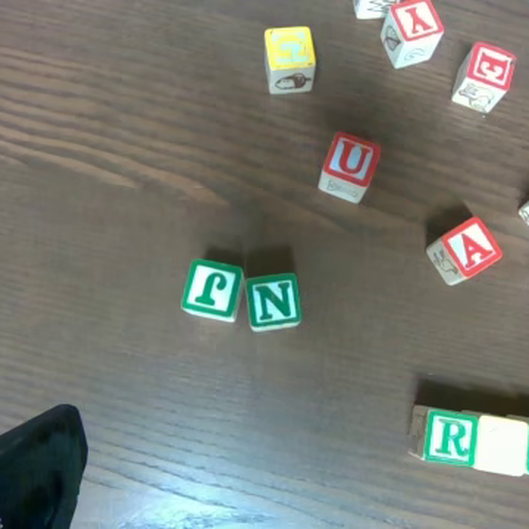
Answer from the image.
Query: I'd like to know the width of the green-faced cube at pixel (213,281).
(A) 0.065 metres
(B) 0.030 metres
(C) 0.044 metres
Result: B
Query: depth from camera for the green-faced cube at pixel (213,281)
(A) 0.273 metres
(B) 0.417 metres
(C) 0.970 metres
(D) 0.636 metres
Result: A
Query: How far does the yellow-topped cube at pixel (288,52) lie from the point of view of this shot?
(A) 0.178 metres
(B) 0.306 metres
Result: B
